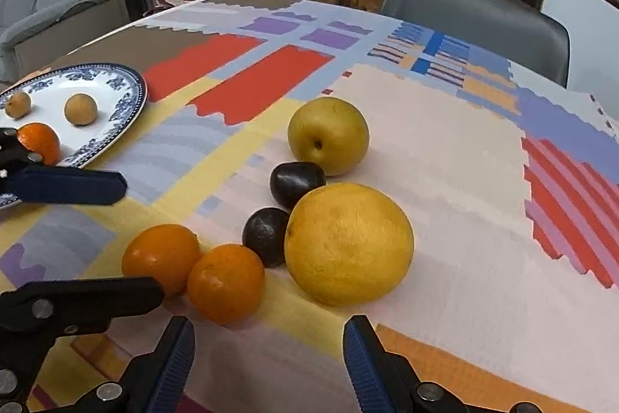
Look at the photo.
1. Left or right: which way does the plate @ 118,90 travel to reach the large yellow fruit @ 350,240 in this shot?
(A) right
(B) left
A
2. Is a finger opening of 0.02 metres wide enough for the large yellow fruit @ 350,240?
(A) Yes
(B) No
B
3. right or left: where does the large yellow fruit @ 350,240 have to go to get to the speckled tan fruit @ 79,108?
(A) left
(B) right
A
